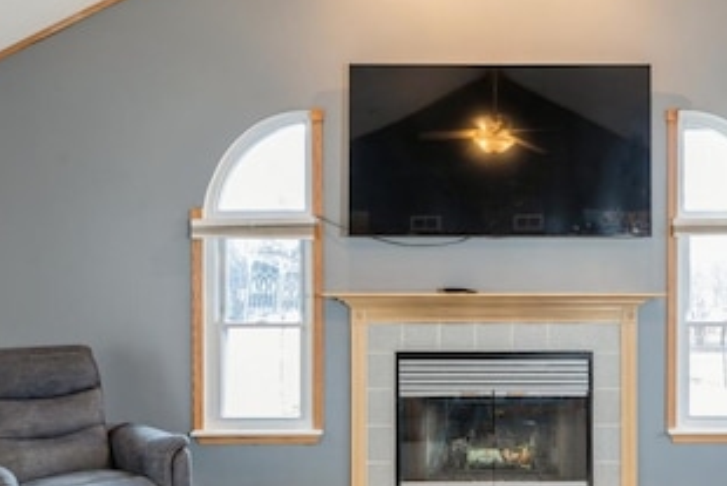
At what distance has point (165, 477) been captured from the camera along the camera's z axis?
11.7ft

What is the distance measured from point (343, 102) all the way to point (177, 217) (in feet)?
3.92

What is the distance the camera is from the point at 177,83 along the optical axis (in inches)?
181

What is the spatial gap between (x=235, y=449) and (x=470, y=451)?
138 cm

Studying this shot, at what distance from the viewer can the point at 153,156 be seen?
4.58 meters

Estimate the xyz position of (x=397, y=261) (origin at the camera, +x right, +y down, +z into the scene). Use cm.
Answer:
(22, 12, 430)

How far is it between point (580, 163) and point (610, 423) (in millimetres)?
1530

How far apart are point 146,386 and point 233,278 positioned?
805 millimetres

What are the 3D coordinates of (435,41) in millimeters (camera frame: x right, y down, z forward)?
(444, -1177, 4330)

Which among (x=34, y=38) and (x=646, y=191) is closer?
(x=646, y=191)

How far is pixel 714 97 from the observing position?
13.3 ft

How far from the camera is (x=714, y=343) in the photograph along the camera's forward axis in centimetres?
402

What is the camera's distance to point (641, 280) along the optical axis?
405 centimetres

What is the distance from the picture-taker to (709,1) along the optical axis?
410 centimetres

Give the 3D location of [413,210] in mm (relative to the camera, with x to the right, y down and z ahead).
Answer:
(309, -181, 4192)

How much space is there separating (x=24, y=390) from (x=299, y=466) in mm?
1468

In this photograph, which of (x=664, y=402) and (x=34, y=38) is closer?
(x=664, y=402)

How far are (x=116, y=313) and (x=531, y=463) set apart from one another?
8.56 ft

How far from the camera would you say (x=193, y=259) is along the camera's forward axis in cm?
450

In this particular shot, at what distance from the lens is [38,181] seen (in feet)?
15.4
